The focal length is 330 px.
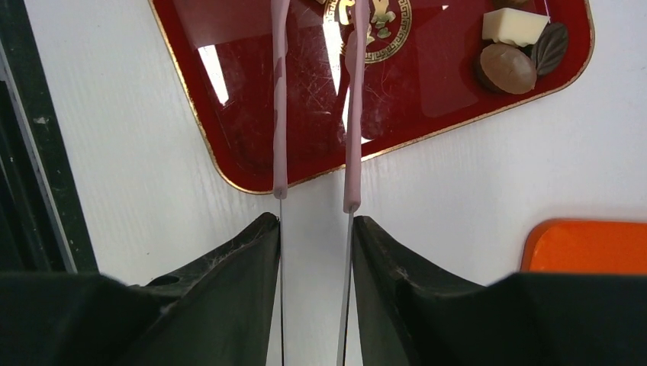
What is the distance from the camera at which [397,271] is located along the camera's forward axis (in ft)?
0.269

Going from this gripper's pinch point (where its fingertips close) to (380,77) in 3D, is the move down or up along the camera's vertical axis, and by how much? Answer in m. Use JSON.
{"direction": "up", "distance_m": 0.085}

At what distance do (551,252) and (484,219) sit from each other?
53mm

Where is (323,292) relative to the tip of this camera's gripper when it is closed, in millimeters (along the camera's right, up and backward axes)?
(4, -60, -83)

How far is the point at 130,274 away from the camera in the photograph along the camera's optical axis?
22.7 centimetres

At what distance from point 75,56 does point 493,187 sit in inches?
11.28

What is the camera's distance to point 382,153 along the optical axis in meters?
0.203

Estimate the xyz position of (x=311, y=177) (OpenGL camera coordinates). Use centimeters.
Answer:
(-0.6, 0.3, -20.5)

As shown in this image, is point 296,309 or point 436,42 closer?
point 436,42

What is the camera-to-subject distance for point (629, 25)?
212 mm

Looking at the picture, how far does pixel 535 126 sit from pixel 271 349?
0.789 ft

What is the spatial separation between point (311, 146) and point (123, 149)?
12.4 cm

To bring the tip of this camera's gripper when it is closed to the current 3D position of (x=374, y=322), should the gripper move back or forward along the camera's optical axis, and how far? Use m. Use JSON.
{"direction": "back", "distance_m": 0.057}

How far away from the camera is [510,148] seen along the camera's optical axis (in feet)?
0.725

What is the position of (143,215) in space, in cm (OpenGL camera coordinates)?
(-12.0, -2.3, -22.2)

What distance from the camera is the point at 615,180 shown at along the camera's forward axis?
0.740 feet

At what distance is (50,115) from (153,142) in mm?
83

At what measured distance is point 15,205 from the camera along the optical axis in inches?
8.53

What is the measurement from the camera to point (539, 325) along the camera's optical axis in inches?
1.22

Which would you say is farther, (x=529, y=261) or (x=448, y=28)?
(x=529, y=261)

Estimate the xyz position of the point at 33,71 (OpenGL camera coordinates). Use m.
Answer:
(-0.196, 0.075, -0.222)

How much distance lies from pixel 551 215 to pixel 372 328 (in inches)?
7.83

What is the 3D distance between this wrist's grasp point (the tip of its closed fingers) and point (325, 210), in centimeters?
7.5

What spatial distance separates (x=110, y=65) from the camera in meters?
0.208
